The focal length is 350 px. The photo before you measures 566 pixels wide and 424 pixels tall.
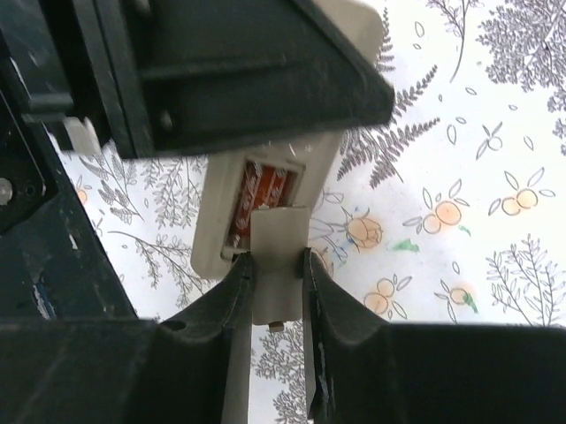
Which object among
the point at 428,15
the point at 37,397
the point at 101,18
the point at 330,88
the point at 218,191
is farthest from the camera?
the point at 428,15

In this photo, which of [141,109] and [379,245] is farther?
[379,245]

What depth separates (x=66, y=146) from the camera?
8.6cm

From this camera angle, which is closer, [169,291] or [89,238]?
[169,291]

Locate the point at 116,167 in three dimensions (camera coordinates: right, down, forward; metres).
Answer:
(-0.113, -0.033, 0.235)

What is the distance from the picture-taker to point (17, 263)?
0.26 metres

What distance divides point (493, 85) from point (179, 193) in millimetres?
186

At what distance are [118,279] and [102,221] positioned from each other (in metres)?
0.04

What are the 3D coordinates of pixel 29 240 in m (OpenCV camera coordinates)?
(-0.190, 0.019, 0.257)

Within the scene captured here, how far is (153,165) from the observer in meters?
0.23

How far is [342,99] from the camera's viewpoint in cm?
10.9

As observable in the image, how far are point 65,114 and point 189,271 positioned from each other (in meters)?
0.15

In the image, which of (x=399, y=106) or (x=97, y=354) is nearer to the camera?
(x=97, y=354)

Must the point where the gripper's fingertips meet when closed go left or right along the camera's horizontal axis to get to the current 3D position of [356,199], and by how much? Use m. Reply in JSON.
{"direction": "right", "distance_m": 0.042}

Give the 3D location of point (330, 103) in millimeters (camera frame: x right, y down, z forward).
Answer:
(15, -35, 109)

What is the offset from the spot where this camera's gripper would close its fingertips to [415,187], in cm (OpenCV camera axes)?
(7.1, -3.4, 3.4)

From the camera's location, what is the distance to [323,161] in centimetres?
13.3

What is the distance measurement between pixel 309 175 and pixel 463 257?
9.9 centimetres

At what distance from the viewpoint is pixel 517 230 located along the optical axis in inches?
6.71

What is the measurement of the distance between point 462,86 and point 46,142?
0.913 ft

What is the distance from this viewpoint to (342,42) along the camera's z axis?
0.327ft

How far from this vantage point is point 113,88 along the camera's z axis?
0.08 m

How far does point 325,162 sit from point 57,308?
0.23 m

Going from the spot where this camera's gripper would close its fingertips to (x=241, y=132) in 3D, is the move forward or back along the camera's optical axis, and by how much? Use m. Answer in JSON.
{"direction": "back", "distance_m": 0.042}

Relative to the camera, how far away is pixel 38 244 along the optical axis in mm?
255

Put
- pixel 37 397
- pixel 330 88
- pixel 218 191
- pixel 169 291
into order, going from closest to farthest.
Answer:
pixel 37 397, pixel 330 88, pixel 218 191, pixel 169 291

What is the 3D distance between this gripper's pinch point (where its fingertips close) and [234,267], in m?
0.03
